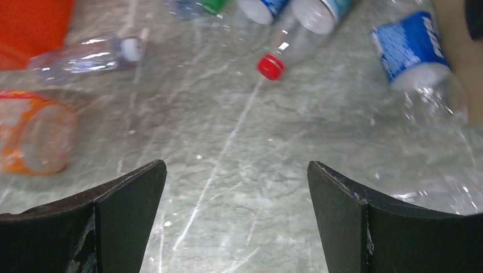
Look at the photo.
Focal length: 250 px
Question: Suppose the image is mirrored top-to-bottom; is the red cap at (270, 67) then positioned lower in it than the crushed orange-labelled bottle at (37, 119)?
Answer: yes

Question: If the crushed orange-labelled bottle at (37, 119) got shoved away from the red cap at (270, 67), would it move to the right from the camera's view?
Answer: no

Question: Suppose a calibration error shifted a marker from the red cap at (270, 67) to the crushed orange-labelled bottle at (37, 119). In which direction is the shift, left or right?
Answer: left

